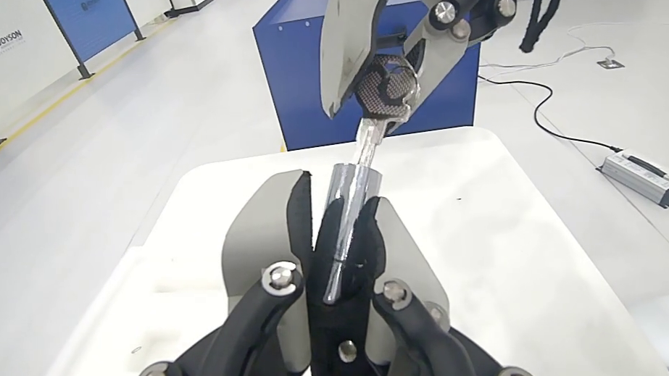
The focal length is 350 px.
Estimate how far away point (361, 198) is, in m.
0.121
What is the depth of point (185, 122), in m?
2.363
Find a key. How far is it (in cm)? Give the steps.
Position in the image: (388, 95)
Endpoints: (355, 95), (401, 123)
Size in pixels = √((401 − 355)² + (123 − 95)²) = 54 px
Physical size ≈ 2.1 cm
Depth = focal length × physical size / size in pixels = 350 × 2.1 / 54 = 13.6 cm
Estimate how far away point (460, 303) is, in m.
0.378
